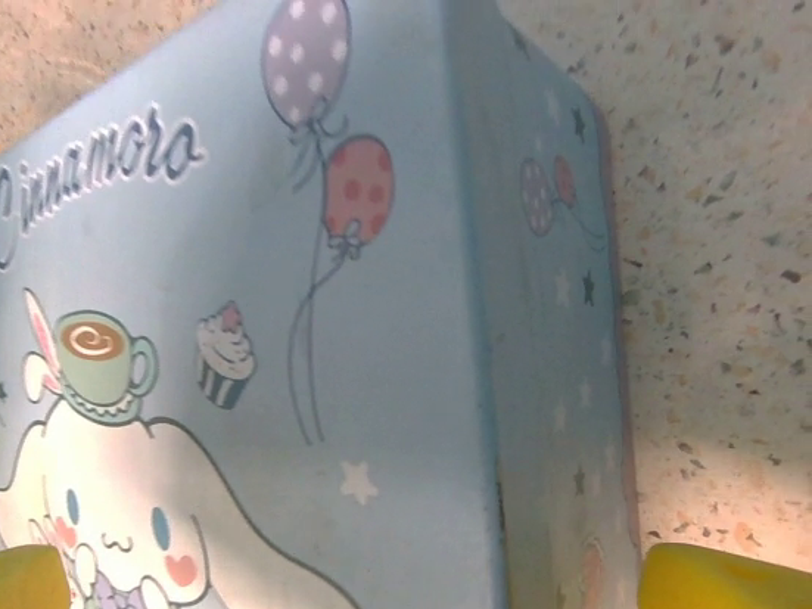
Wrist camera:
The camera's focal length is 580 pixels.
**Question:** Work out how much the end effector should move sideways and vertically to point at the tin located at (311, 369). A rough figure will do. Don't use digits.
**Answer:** One centimetre left, four centimetres up

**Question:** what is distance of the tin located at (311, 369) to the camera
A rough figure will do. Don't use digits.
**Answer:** Eight centimetres

